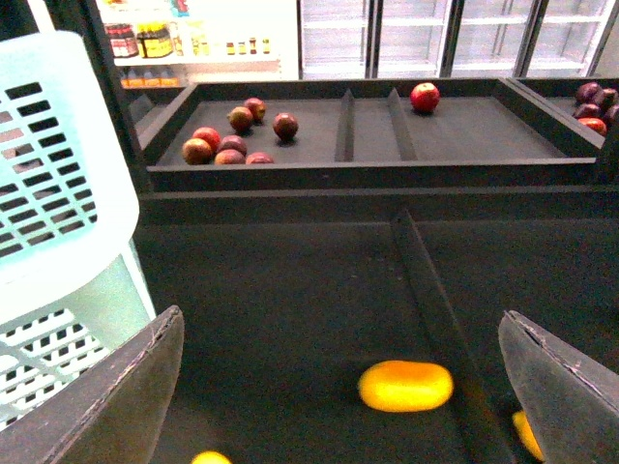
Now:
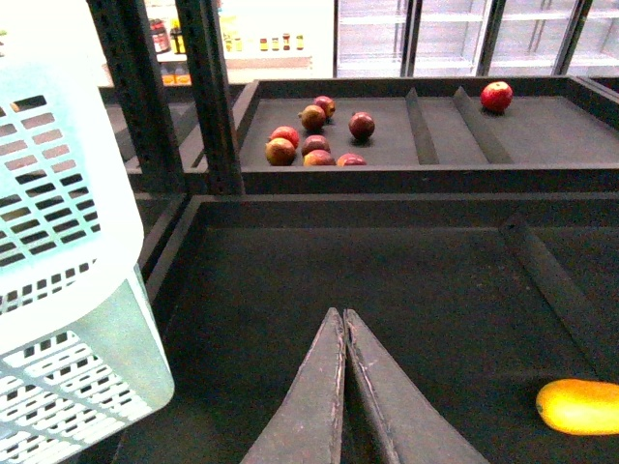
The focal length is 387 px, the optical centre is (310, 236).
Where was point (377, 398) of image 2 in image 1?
on the gripper
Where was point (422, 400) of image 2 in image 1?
on the gripper
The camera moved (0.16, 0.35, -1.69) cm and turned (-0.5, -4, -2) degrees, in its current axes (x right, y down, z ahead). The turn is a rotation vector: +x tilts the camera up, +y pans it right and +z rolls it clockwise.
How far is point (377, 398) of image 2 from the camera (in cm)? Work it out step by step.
In image 1: it moves with the camera, so can't triangulate
Depth by eye: about 6.8 cm
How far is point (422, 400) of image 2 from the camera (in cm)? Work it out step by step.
In image 1: it moves with the camera, so can't triangulate
Depth by eye: about 6.8 cm
